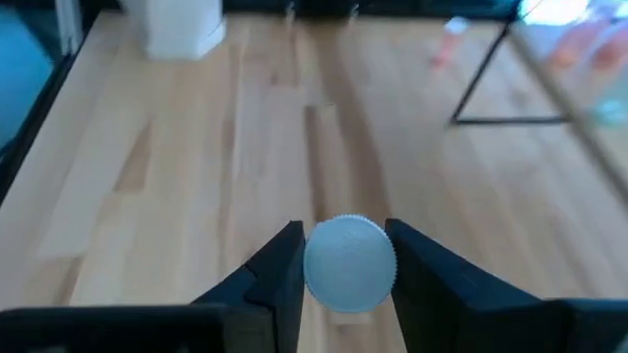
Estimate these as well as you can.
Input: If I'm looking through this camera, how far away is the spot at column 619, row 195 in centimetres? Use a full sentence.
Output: The camera sees the spot at column 619, row 195 at a depth of 42.0 centimeters.
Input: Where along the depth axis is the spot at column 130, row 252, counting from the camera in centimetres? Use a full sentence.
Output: In this image, the depth of the spot at column 130, row 252 is roughly 32.5 centimeters.
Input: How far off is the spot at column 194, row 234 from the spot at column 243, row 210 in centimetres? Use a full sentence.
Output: The estimated distance from the spot at column 194, row 234 to the spot at column 243, row 210 is 5.5 centimeters.
